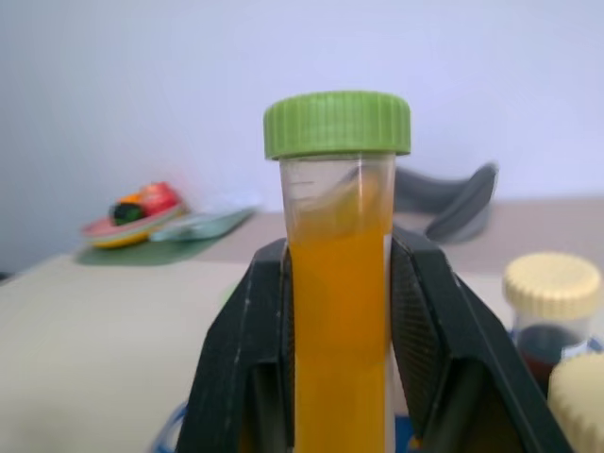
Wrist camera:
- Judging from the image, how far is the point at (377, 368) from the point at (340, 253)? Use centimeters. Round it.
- It comes to 3 cm.
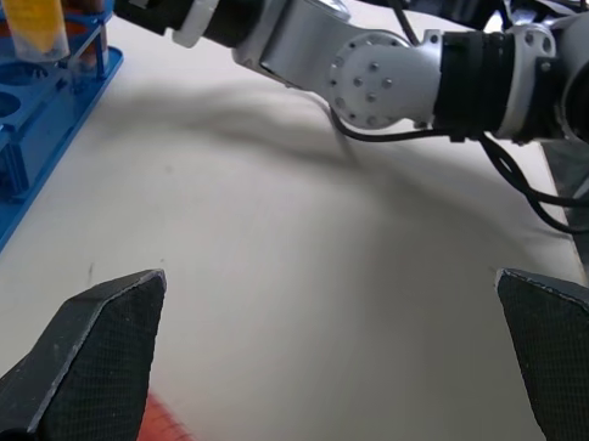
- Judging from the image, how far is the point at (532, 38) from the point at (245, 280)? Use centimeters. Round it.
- It comes to 21 cm.
